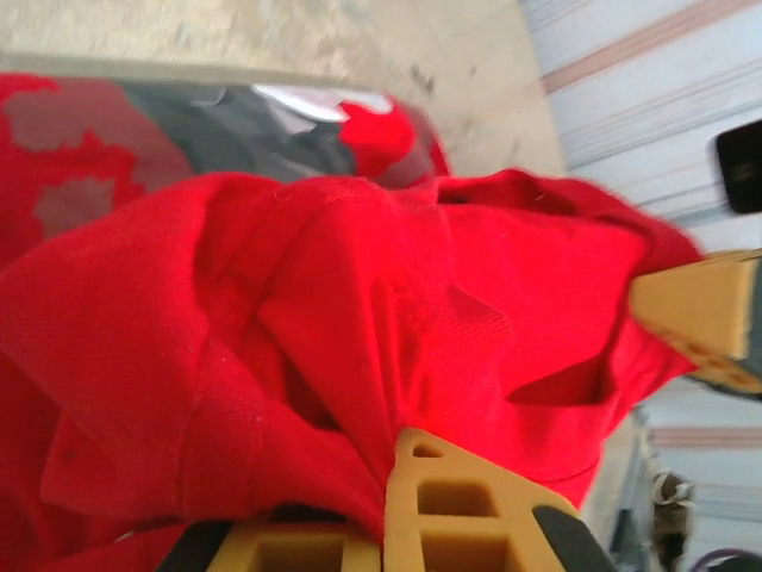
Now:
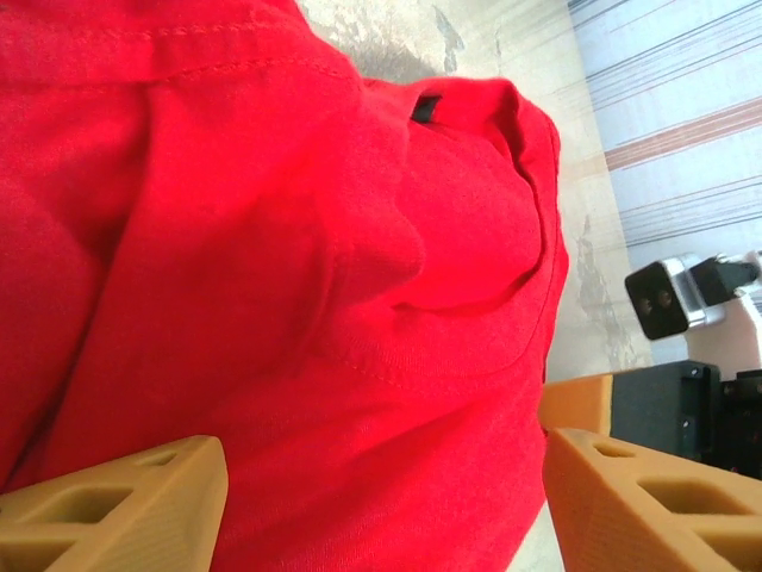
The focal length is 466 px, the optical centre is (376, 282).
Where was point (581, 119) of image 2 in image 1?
[511, 41]
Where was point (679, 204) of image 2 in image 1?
[615, 122]
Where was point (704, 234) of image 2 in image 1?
[639, 150]
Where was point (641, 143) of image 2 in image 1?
[577, 63]
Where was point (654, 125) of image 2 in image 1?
[589, 43]
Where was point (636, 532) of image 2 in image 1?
on the gripper
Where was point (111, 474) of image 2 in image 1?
on the gripper
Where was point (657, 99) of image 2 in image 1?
[591, 16]
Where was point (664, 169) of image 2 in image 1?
[601, 88]
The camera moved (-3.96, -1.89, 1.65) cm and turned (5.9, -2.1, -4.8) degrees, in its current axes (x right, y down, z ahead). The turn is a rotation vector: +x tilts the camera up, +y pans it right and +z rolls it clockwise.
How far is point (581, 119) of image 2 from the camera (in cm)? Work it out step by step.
Same point in image 1: (511, 41)
Lens distortion: small
Corrected for the turn = (511, 41) rotated by (-5.9, 2.1, 4.8) degrees = (540, 109)
Shift in x = 540 - 581 = -41 px
Pixels from centre = 540 - 376 = 164 px
Depth = (focal length * move right - pixels from centre * move ahead) / shift = (466 * (-3.96) - 164 * 1.65) / (-41) = (-1845.36 - 270.6) / (-41) = -2115.96 / (-41) = 51.6 cm
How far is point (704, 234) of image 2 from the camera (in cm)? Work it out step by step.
Same point in image 1: (639, 150)
Lens distortion: small
Corrected for the turn = (639, 150) rotated by (-5.9, 2.1, 4.8) degrees = (664, 221)
Shift in x = 664 - 704 = -40 px
Pixels from centre = 664 - 376 = 288 px
Depth = (focal length * move right - pixels from centre * move ahead) / shift = (466 * (-3.96) - 288 * 1.65) / (-40) = (-1845.36 - 475.2) / (-40) = -2320.56 / (-40) = 58.0 cm
